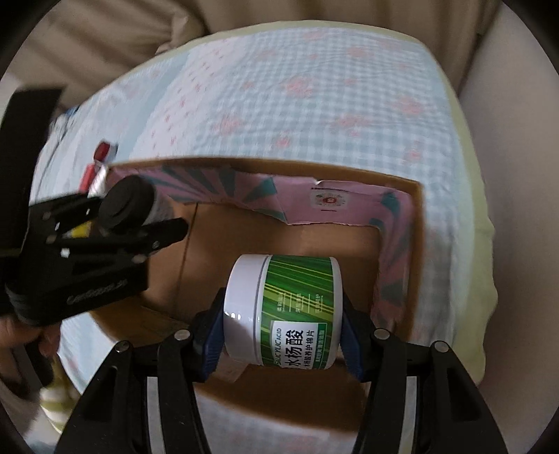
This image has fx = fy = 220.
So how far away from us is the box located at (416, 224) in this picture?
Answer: 0.110 m
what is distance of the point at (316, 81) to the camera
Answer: 0.259 m
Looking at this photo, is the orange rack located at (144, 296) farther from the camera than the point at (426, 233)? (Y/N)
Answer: not in the image
